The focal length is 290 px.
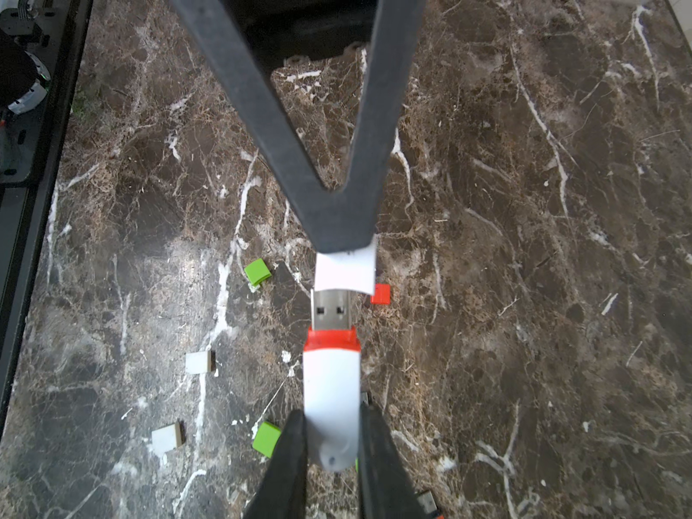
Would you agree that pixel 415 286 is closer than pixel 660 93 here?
Yes

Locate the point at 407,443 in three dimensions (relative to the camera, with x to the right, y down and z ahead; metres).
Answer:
(0.048, 0.136, 0.233)

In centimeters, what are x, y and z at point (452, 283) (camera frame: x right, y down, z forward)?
(9.7, 2.0, 26.9)

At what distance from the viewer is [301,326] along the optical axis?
9.83 inches

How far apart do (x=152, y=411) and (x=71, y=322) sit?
0.102 metres

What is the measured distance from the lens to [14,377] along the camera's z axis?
0.736 feet

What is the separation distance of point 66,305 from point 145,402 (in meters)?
0.108

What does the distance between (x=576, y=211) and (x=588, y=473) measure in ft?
0.703

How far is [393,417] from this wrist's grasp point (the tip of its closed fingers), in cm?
16.3

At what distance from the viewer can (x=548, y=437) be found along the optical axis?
0.242 m

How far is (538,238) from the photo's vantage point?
0.286 meters

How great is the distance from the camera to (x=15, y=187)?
0.259 meters

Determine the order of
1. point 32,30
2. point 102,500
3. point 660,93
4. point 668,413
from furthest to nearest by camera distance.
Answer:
point 660,93 → point 32,30 → point 668,413 → point 102,500

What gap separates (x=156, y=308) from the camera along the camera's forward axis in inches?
9.64

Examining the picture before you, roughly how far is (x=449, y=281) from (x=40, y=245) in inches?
14.63

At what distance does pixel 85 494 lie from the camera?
20.9 cm

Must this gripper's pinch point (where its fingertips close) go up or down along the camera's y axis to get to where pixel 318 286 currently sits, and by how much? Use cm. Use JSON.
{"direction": "up", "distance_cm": 4.3}

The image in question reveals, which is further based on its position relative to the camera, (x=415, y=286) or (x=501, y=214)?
(x=501, y=214)

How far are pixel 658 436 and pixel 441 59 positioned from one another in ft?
1.272

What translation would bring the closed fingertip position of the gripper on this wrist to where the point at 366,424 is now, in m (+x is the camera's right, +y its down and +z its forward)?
(0.009, -0.006, -0.012)

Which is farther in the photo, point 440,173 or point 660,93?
point 660,93

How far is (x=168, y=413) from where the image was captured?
226 millimetres

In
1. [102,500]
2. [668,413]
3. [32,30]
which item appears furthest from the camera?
[32,30]

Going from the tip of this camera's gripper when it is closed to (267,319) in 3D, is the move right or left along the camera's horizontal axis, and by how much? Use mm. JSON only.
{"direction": "left", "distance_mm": 65}

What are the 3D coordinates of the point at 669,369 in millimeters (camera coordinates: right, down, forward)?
(281, 89, 264)

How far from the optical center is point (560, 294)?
274 millimetres

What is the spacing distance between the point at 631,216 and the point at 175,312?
0.442 meters
